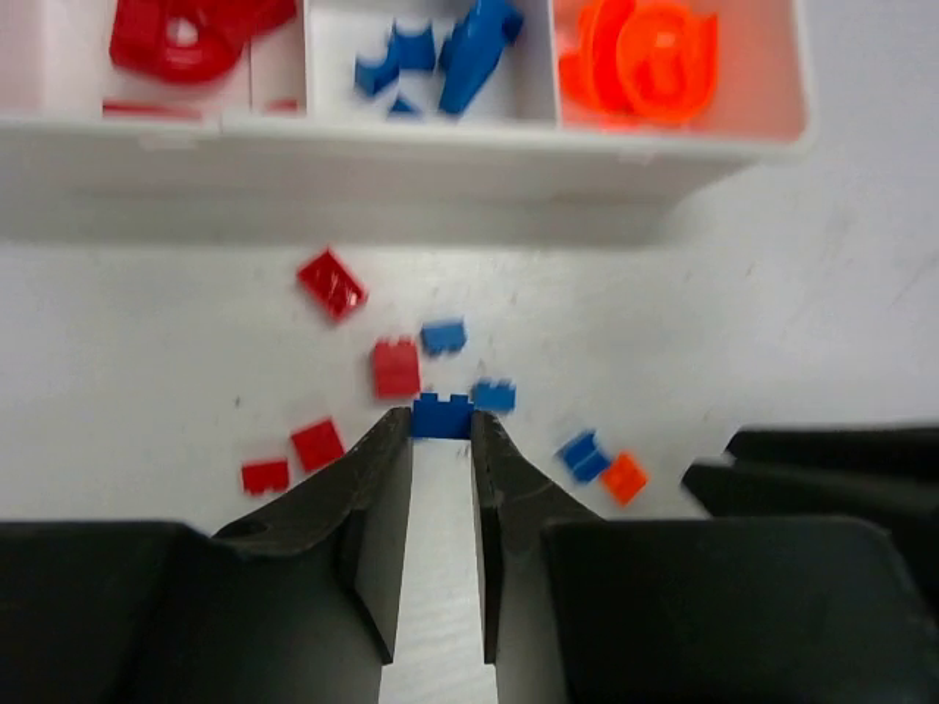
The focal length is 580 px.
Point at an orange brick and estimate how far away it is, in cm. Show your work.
Pixel: (624, 480)
Edge pixels: (610, 464), (637, 491)
Apparent size = sqrt((637 - 610)**2 + (491 - 464)**2) = 38 px
Actual size ~ 1.6 cm
Depth = focal length * actual size / apparent size = 580 * 1.6 / 38 = 24.4 cm
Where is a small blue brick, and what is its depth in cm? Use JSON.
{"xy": [435, 418], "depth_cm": 15.0}
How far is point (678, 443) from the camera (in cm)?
24.7
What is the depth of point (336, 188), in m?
0.22
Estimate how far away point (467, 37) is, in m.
0.20
